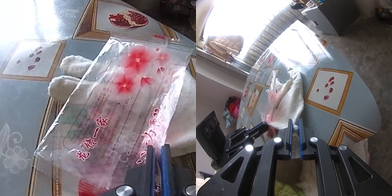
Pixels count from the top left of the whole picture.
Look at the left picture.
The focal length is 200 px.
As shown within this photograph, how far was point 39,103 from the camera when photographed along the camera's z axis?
0.173 metres

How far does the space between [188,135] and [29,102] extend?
0.135 metres

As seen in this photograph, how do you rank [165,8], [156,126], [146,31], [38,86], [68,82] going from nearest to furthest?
[156,126] < [68,82] < [38,86] < [146,31] < [165,8]

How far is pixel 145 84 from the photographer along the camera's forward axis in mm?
145

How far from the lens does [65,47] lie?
225 millimetres

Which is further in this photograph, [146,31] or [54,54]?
[146,31]

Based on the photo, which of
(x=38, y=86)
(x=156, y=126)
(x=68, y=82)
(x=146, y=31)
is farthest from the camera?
(x=146, y=31)

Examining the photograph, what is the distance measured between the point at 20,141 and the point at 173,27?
120.6 centimetres

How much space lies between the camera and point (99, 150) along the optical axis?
129 mm

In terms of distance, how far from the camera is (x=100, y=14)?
0.907ft

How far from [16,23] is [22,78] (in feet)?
0.400

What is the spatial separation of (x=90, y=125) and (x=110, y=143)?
0.019 m

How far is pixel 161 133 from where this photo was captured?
0.123 m

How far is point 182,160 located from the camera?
134 mm

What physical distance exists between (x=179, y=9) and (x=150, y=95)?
3.982 feet

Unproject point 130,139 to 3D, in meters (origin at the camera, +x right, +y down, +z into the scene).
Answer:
(0.020, 0.027, 0.128)

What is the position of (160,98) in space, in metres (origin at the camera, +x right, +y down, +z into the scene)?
(0.044, 0.001, 0.137)

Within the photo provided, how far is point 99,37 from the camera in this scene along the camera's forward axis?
236mm

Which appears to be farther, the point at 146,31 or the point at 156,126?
the point at 146,31

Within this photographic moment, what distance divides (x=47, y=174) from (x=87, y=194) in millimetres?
32

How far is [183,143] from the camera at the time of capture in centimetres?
12.6

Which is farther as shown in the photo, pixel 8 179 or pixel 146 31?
pixel 146 31

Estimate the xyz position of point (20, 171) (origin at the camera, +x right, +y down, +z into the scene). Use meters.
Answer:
(-0.060, 0.052, 0.134)
